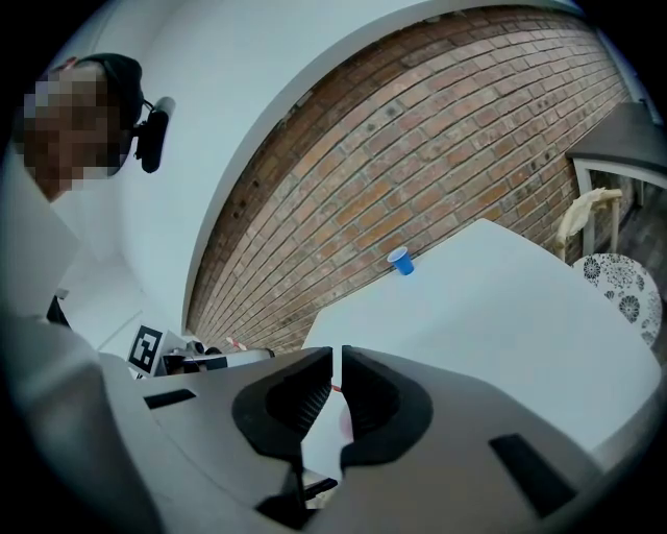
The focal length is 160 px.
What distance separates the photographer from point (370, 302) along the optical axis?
1.828ft

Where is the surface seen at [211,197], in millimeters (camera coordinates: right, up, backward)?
(-505, 288, -505)

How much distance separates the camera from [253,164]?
21.56 inches

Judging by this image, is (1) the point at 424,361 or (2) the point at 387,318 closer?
(1) the point at 424,361

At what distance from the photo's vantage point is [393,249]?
1.935 ft

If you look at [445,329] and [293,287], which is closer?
[445,329]

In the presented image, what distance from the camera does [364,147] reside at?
0.447m

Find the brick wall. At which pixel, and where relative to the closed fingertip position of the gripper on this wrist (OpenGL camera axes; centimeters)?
(417, 177), offset (27.9, 36.0, -34.7)

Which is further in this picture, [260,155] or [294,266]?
[294,266]

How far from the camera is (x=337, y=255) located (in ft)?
2.161

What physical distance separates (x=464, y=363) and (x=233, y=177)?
87.6cm

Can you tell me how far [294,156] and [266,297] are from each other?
2.506 ft

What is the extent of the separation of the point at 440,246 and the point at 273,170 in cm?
69.9

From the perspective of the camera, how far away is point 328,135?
17.67 inches

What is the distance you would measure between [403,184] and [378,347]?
0.515m

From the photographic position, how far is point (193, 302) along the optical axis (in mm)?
1282

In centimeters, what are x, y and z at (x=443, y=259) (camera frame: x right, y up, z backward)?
(33.9, 3.1, -44.3)

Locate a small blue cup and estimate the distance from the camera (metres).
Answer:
[401,263], 0.502 metres

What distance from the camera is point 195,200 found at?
529 millimetres
